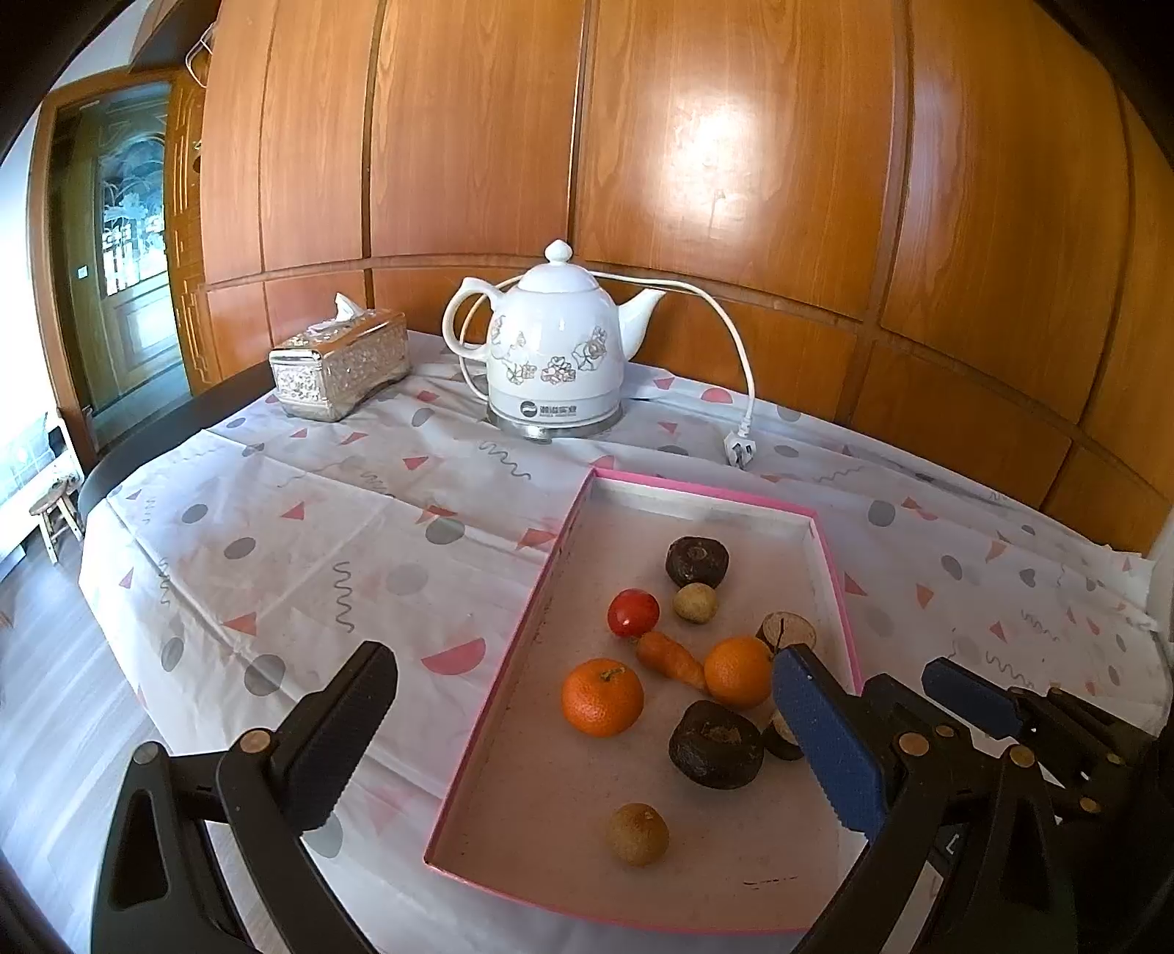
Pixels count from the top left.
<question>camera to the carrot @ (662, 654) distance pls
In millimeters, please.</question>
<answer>Somewhere near 228 mm.</answer>
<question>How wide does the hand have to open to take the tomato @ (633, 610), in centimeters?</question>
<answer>About 2.9 cm, judging by the image.</answer>
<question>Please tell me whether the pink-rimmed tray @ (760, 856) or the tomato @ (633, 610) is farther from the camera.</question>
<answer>The tomato lies farther out.</answer>
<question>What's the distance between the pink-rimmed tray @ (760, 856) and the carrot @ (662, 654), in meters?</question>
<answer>Looks like 0.120 m.</answer>
